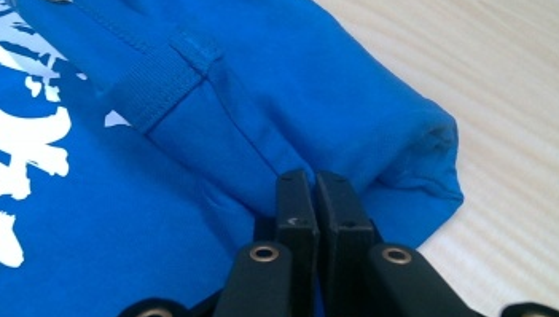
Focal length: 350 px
Q: Could you check if the spot at pixel column 32, row 284 is closer to the camera than 5 cm?
A: No
Q: Depth reading at the spot at pixel column 238, row 29 (centimeters)?
A: It's 15.8 cm away.
Q: Give the depth of the spot at pixel column 196, row 148 relative to the camera. (Unit: centimeters)
A: The spot at pixel column 196, row 148 sits about 11.1 cm away.
Q: What's the z-distance of the spot at pixel column 2, row 10 from the camera (centimeters)?
A: Somewhere near 13.3 cm.
Q: From where this photo was taken, how far away is the spot at pixel column 325, row 152 (centimeters)?
A: That's 11.3 cm.
Q: The spot at pixel column 238, row 29 and the spot at pixel column 196, row 148: distance (centimeters)?
A: Roughly 7.3 cm in a straight line.
Q: Looking at this photo, what's the depth of the spot at pixel column 15, row 160 (centimeters)?
A: Somewhere near 9.7 cm.
